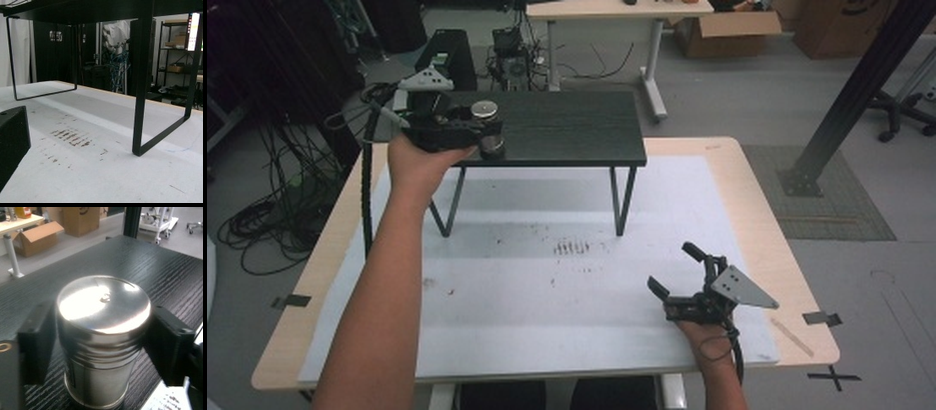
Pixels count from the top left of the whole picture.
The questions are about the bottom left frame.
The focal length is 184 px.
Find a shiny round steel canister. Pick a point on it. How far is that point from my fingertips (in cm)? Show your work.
Where the fingertips would meet: at (95, 321), depth ≈ 11.4 cm
Shiny round steel canister: at (103, 334), depth ≈ 5.7 cm
Ahead = object depth - fingertip depth = 5.7 - 11.4 = -5.7 cm
Right of the fingertips ≈ -0.2 cm
Down from the fingertips ≈ 0.0 cm
Straight-line distance = √(ahead² + right² + down²) = √((-5.7)² + (-0.2)² + 0.0²) = 5.7 cm
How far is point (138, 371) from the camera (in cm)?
13.7
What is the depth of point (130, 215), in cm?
126.3
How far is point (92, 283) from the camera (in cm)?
7.7
